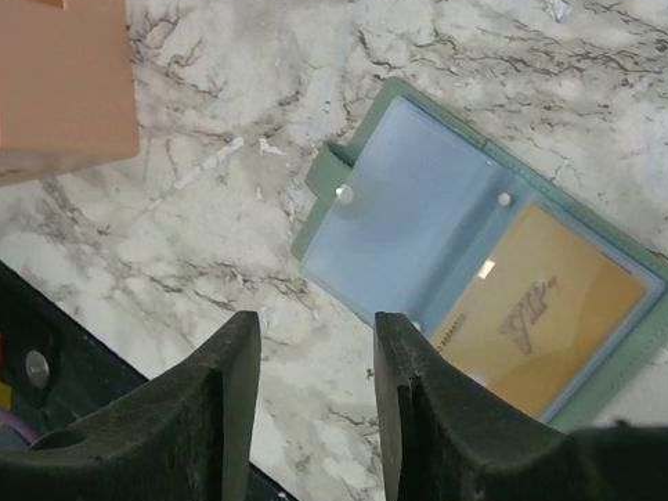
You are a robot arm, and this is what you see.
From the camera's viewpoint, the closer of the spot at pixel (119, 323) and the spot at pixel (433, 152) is the spot at pixel (433, 152).
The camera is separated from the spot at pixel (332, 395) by 314 millimeters.
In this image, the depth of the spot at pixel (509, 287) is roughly 244 millimeters.
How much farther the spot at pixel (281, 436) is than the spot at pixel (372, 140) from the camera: 66 millimeters.
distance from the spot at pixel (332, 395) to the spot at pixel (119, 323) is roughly 177 millimeters
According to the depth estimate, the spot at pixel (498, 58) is 250 millimeters from the camera.
